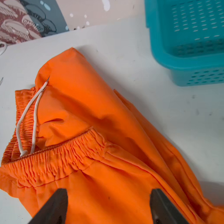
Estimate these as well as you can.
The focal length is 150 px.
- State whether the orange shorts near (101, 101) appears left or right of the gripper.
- Left.
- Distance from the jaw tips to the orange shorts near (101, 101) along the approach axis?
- Roughly 0.151m.
